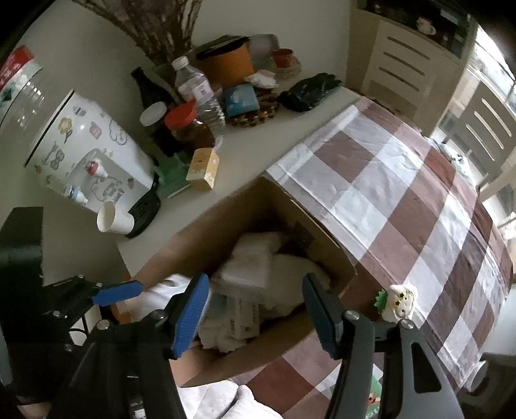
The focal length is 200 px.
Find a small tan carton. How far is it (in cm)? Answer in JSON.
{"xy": [203, 169], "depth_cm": 37.2}
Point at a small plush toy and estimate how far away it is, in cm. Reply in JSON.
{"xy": [398, 300], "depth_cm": 23.9}
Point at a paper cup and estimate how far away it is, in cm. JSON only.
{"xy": [113, 221], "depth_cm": 33.3}
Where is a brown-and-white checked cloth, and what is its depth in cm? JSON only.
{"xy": [403, 206], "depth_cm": 31.3}
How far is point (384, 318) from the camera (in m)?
0.254
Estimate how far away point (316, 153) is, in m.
0.383
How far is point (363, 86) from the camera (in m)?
0.790
